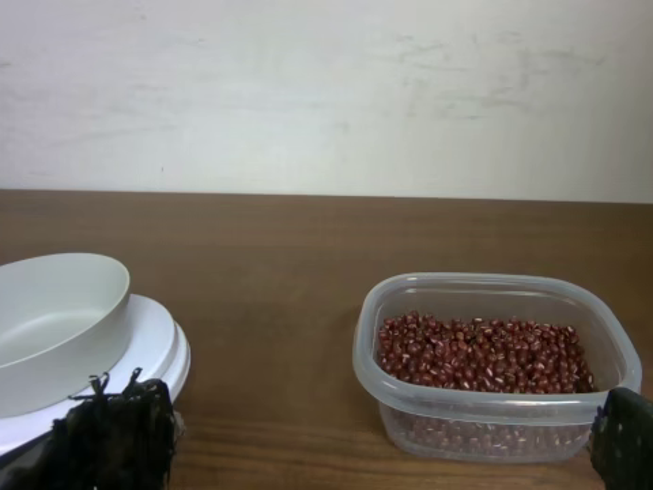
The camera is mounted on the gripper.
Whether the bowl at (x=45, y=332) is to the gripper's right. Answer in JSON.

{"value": false}

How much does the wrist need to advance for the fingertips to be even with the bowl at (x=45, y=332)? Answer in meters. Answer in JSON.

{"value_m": 0.182}

